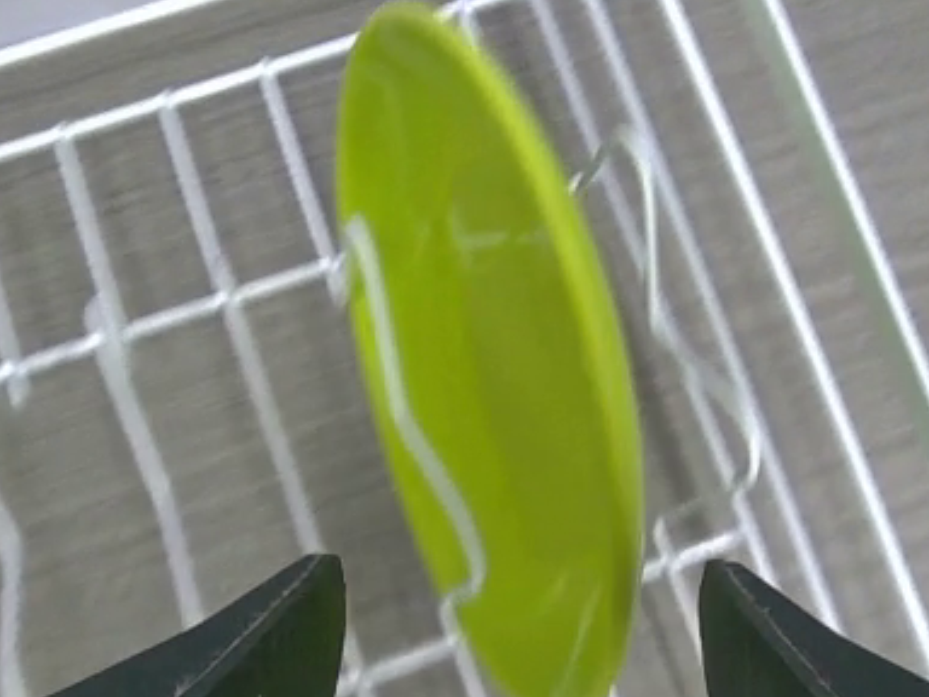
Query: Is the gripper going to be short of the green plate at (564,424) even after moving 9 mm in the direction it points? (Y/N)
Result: Y
